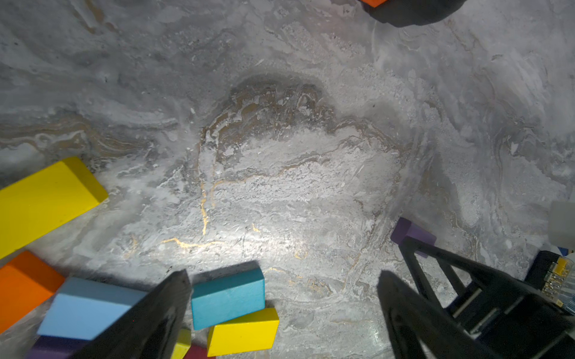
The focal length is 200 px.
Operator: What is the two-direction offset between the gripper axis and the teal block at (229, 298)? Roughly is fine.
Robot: 0.04 meters left, 0.08 meters down
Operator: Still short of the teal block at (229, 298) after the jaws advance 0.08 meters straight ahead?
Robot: no
